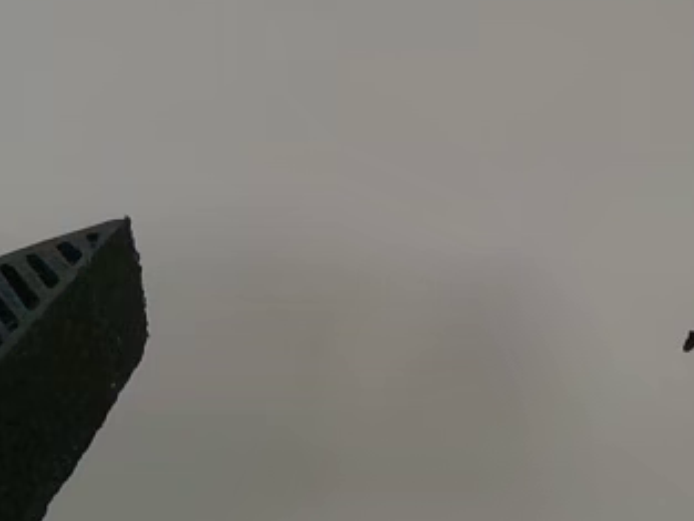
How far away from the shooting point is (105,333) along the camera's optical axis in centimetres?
11.7

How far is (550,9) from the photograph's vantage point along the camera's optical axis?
0.412m

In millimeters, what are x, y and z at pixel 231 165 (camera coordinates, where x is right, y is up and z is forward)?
(-47, 40, 377)

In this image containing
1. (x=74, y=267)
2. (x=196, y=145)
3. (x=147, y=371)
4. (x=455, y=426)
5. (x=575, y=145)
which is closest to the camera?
(x=74, y=267)

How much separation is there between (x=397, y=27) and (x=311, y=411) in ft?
0.660

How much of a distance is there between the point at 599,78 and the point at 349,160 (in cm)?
11.9

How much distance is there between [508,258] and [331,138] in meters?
0.099

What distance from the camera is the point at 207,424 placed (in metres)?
0.308

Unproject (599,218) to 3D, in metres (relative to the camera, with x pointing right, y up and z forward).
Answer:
(0.100, 0.017, 0.335)

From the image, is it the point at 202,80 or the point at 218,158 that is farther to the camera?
the point at 202,80

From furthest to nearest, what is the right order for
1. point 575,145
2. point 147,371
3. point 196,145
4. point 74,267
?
point 196,145
point 575,145
point 147,371
point 74,267

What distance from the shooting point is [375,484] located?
11.23 inches

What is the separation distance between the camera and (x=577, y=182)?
13.64 inches

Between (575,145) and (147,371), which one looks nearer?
(147,371)

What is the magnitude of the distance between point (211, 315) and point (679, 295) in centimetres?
17.4

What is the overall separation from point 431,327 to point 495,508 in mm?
72

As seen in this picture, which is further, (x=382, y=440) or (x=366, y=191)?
(x=366, y=191)

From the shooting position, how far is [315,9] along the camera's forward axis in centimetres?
43.2

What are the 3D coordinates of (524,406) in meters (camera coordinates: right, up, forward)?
(0.060, -0.050, 0.292)

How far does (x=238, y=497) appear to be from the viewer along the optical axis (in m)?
0.291

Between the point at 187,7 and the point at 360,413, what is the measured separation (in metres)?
0.242

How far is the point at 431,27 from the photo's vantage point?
1.359 ft

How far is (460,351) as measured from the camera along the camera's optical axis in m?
0.309
